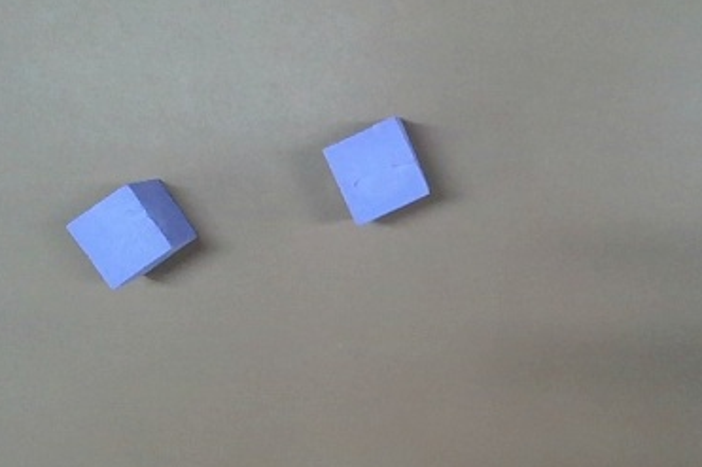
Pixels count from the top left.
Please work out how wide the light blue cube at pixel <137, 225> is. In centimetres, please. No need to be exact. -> 8 centimetres
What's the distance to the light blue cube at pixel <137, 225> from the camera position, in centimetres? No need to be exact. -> 55 centimetres
